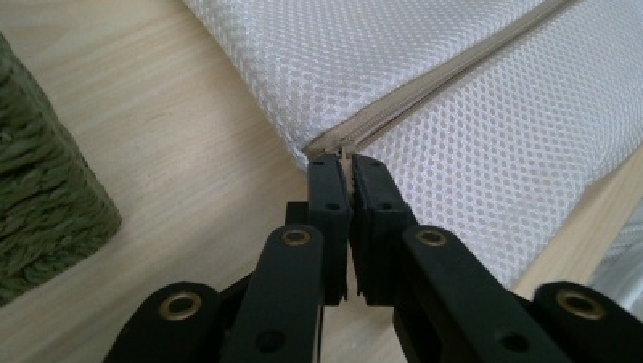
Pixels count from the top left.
### distance camera the zipper at [447, 81]
(A) 31 inches
(B) 6 inches
(C) 3 inches
(D) 14 inches
(B) 6 inches

### Work out how far point [624, 126] is from the camera's viewpoint.
(A) 8 inches
(B) 12 inches
(A) 8 inches

### What's the camera's distance to point [37, 44]?
(A) 13 inches
(B) 27 inches
(C) 6 inches
(C) 6 inches

